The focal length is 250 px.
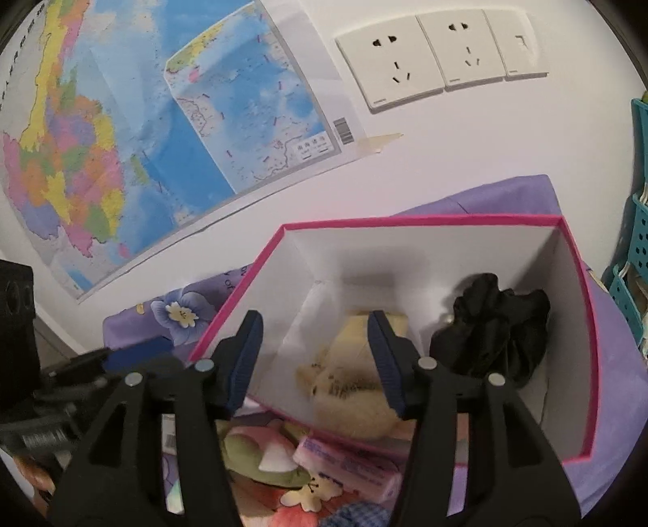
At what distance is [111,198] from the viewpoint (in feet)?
0.947

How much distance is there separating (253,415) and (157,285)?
316mm

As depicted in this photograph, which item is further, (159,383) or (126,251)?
(126,251)

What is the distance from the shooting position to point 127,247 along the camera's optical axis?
35.0 cm

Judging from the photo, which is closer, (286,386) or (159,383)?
(159,383)

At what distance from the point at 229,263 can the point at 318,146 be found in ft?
0.696

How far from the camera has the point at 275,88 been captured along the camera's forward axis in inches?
8.05

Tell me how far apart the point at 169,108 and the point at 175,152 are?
5.6 centimetres

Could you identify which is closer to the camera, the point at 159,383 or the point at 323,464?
the point at 159,383

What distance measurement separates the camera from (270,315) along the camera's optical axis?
0.260m

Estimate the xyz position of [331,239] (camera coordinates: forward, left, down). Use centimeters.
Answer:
(25.8, -1.8, -1.5)

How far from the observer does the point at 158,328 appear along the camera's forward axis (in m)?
0.425

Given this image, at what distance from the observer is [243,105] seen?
0.707 feet

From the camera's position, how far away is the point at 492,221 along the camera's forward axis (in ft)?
0.525

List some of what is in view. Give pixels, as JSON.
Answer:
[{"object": "pink box", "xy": [589, 365]}]

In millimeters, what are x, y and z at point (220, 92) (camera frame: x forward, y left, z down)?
(205, 96, -167)

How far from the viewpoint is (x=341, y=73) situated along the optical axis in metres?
0.191

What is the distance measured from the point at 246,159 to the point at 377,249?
17.0cm
